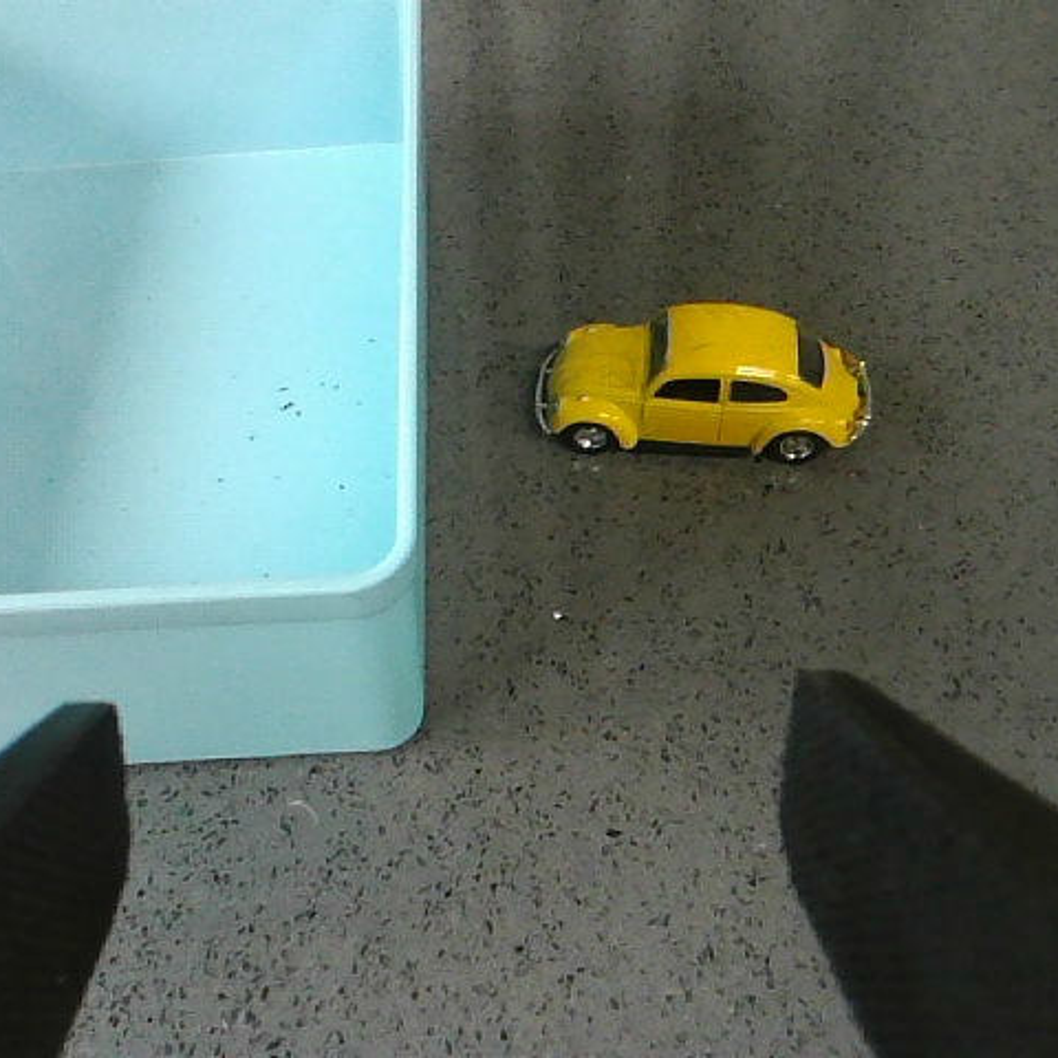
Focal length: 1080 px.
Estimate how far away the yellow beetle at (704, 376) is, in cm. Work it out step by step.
Actual size ≈ 4.9 cm
Edge pixels: (702, 447), (708, 304)
Size in pixels = sqrt((708 - 702)^2 + (447 - 304)^2) = 143 px
Depth = focal length * actual size / size in pixels = 1080 * 4.9 / 143 = 37.0 cm
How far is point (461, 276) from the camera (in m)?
0.447
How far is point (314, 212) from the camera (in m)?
0.474
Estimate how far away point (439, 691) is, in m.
0.329
